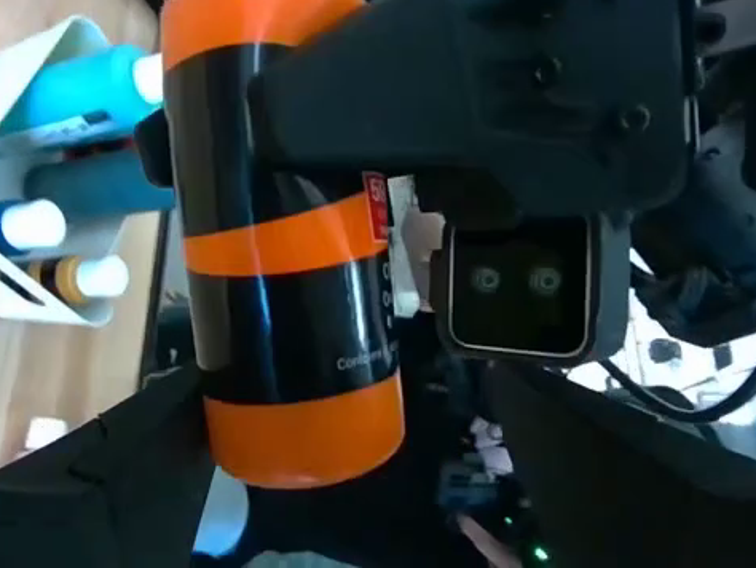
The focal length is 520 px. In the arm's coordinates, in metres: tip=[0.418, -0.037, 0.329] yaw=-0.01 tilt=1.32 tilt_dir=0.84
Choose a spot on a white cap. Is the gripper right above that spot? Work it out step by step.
White cap: pixel (32, 225)
Going straight down, the gripper lands: left of the picture
Gap right in the picture ≈ 0.065 m
Gap up in the picture ≈ 0.129 m
Picture right, in the arm's axes = (cos(yaw), sin(yaw)) = (cos(-0.01), sin(-0.01)) = (1.000, -0.010)
Picture up, in the arm's axes = (-sin(yaw), cos(yaw)) = (0.010, 1.000)
Move = gap right · picture right + gap up · picture up = 0.065 · (1.000, -0.010) + 0.129 · (0.010, 1.000) = (0.066, 0.128) m
Target = tip + move = (0.418, -0.037) + (0.066, 0.128) = (0.484, 0.091) m
Distance to move = √(0.066² + 0.128²) = 0.144 m
Lined up (within 0.02 m)? 0.144 ≥ 0.02, so no
